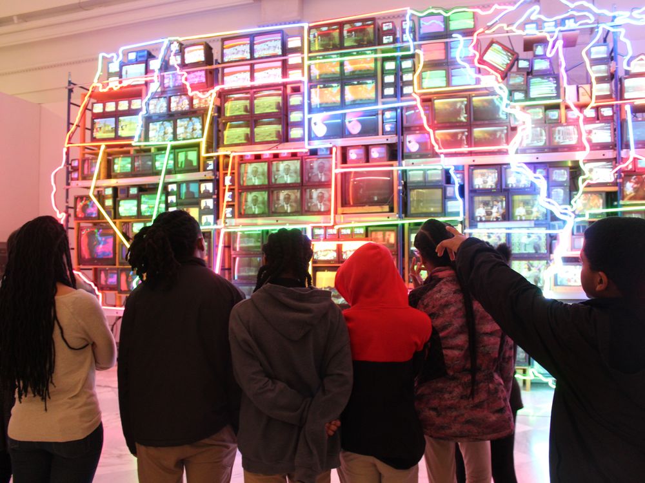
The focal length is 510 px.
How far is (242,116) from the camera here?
6234 millimetres

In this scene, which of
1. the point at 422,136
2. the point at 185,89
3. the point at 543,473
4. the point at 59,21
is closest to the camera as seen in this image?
the point at 543,473

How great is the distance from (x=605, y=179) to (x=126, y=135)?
5.81 m

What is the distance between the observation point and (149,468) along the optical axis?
5.96 ft

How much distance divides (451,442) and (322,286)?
3.86 m

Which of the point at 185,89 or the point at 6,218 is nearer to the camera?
the point at 185,89

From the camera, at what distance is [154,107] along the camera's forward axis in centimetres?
671

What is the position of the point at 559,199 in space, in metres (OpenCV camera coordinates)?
(2.43, -0.43, 5.24)

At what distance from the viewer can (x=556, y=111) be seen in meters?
5.35

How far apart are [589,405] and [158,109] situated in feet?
21.4

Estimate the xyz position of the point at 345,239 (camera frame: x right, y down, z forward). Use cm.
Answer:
(26, -3, 577)

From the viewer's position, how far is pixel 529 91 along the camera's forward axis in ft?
17.6

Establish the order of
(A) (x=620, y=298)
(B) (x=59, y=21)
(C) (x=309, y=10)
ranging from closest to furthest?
(A) (x=620, y=298) < (C) (x=309, y=10) < (B) (x=59, y=21)

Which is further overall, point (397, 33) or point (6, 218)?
point (6, 218)

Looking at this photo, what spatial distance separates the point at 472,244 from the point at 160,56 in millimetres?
6276

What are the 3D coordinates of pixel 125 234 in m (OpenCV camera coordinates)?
(-2.64, -0.10, 6.84)

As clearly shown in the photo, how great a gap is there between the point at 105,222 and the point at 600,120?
615 centimetres

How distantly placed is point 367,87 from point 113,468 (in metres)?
4.45

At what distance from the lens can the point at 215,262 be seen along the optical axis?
6.19 metres

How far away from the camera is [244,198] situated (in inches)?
241

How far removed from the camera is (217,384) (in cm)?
185

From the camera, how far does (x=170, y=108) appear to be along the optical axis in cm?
661

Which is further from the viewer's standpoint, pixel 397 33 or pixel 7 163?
pixel 7 163
